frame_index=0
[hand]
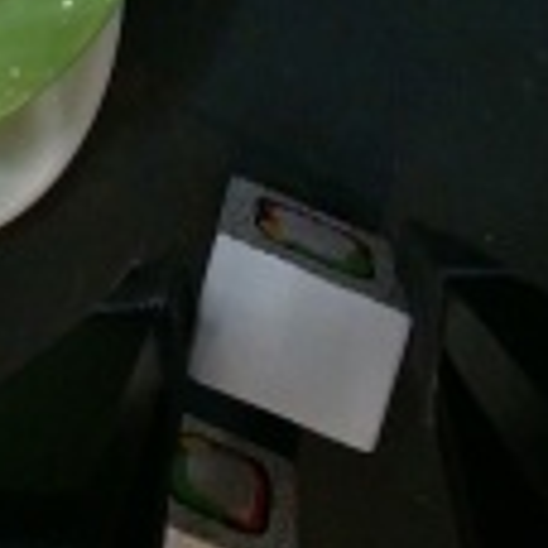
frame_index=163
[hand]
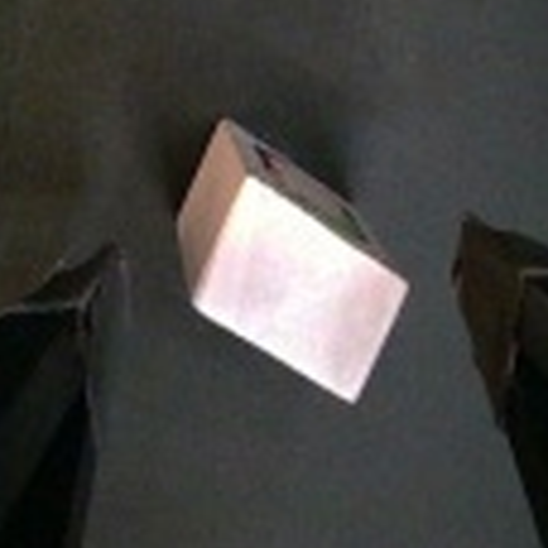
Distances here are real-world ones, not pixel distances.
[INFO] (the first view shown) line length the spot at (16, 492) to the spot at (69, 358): 25 millimeters.
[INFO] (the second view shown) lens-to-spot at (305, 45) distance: 172 millimeters.
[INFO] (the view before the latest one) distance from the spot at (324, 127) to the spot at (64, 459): 103 millimeters.
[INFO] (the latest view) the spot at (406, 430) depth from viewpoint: 202 millimeters.
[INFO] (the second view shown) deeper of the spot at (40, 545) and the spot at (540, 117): The spot at (540, 117).
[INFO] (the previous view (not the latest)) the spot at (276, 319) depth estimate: 126 millimeters.
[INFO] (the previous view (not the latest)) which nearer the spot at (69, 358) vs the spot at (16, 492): The spot at (16, 492).
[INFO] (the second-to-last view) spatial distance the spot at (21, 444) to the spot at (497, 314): 63 millimeters.
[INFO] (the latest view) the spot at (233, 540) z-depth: 197 millimeters.
